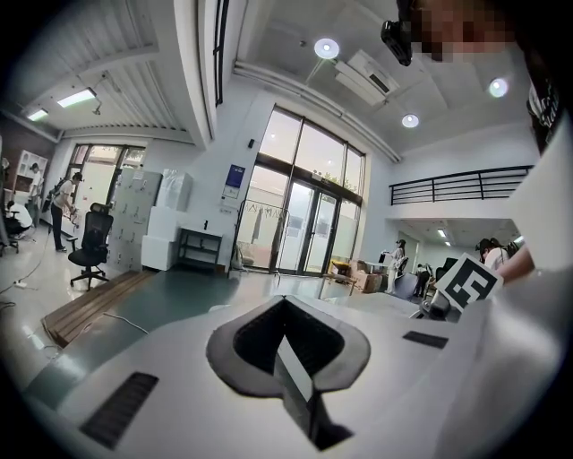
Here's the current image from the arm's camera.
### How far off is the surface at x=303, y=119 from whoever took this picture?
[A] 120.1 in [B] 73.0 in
A

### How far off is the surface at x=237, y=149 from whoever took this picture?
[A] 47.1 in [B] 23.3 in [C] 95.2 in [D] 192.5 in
C

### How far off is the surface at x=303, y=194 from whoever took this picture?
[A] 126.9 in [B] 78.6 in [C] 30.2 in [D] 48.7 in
A

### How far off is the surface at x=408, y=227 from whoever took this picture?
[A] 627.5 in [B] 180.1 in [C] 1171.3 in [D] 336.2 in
B

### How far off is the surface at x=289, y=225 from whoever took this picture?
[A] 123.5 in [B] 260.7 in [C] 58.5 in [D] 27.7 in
A

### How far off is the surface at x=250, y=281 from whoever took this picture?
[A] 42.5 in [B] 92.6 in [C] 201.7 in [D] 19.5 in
B

